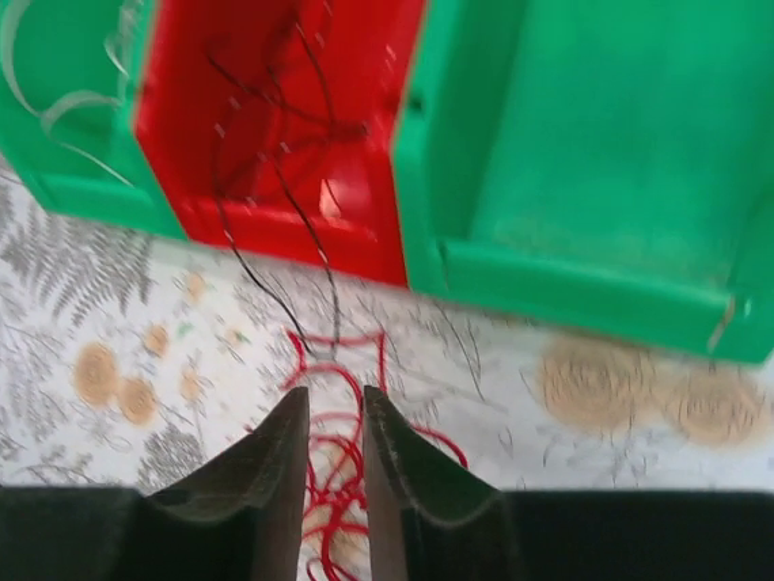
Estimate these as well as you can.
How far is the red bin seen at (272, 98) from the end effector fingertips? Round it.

Close to 19cm.

